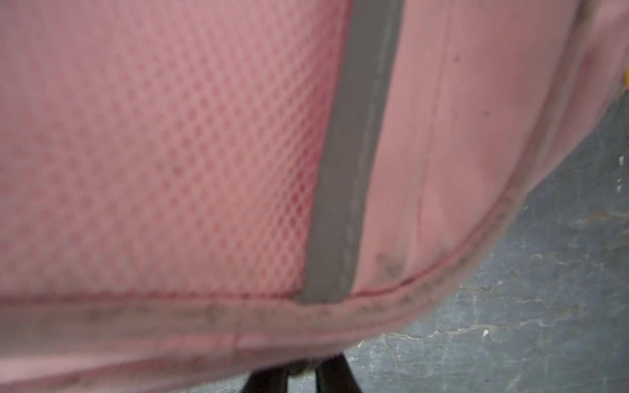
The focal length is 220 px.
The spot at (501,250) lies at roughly 18.5cm from the camera.
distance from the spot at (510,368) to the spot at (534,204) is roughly 15.2cm
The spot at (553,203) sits 18.8cm from the camera.
